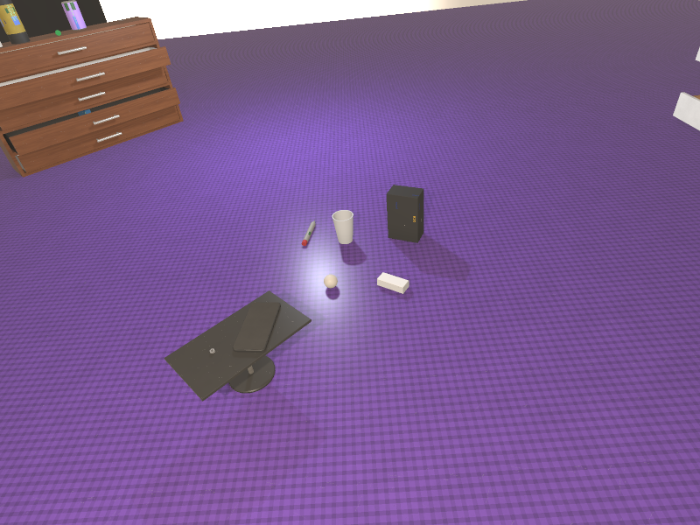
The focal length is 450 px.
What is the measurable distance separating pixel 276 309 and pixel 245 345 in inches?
4.68

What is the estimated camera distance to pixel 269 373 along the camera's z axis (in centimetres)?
104.5

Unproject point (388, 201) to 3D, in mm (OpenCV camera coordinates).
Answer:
(120, -188, 1375)

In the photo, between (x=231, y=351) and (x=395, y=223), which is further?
(x=395, y=223)

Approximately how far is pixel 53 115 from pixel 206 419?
1937mm

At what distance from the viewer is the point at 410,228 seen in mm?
1400

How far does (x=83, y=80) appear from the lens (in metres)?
2.09

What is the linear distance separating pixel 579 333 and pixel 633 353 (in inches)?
4.53

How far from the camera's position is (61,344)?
1200 mm

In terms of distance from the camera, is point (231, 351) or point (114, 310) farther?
point (114, 310)

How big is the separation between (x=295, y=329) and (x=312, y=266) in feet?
1.34

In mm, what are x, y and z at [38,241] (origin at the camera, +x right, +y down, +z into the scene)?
(-1160, -80, 1656)

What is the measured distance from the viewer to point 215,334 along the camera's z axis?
3.276 feet

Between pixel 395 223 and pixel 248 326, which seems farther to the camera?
pixel 395 223

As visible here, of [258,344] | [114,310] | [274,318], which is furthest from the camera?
[114,310]

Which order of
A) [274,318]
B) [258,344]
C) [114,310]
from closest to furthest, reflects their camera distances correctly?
[258,344] → [274,318] → [114,310]

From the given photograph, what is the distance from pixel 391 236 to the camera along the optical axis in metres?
1.45

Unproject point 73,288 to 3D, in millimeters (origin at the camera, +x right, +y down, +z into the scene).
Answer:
(-866, 81, 1398)

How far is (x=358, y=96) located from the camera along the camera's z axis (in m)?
2.70

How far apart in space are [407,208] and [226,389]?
2.396 ft

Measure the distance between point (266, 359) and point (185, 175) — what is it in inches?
48.92

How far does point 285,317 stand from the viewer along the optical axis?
1.02 m

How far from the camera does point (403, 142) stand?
81.93 inches
